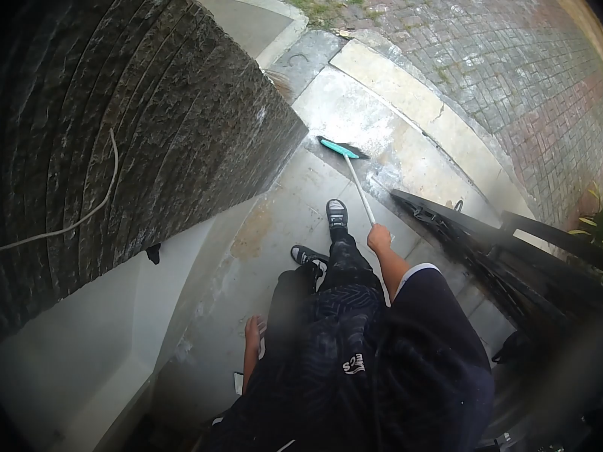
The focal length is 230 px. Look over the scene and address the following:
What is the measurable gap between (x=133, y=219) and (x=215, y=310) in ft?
5.659

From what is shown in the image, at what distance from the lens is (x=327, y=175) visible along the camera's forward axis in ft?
4.274

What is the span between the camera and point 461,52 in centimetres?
113.2

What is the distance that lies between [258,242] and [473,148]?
166.0cm

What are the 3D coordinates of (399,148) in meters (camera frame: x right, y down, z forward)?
(0.600, -0.474, 1.274)

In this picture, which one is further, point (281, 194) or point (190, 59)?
point (281, 194)

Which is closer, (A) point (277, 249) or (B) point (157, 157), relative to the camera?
(B) point (157, 157)

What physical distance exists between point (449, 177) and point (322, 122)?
2.984 ft

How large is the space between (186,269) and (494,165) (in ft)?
6.825

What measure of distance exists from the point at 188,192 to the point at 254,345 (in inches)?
18.17

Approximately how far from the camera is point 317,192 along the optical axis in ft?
4.371

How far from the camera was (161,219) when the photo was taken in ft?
1.368

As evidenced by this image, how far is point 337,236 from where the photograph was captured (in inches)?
52.98

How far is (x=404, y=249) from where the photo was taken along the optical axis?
1365 mm

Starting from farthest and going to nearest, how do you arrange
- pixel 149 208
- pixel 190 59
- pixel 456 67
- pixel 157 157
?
pixel 456 67, pixel 149 208, pixel 157 157, pixel 190 59

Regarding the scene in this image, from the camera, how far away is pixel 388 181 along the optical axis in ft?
4.236

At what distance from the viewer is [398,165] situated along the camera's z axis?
1280mm

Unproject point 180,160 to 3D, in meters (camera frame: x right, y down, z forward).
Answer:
(-0.216, -0.115, 0.359)

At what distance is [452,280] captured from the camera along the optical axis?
1409 millimetres

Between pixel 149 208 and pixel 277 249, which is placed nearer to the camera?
pixel 149 208

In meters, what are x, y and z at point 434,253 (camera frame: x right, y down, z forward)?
(0.861, 0.181, 1.318)

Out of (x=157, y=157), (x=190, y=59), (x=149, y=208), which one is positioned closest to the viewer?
(x=190, y=59)

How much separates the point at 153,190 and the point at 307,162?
1.075 m
